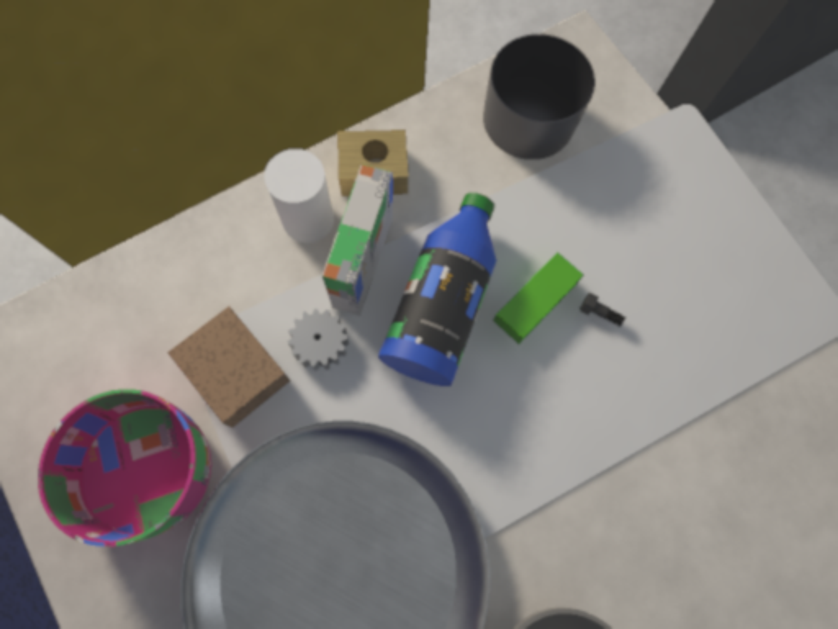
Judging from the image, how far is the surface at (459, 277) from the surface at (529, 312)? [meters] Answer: 0.08
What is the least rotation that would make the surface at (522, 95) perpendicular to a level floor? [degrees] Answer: 90
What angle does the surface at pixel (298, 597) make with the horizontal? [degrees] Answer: 0
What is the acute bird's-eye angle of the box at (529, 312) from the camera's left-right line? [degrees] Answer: 46
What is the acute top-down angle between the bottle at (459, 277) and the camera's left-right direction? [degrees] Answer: 70
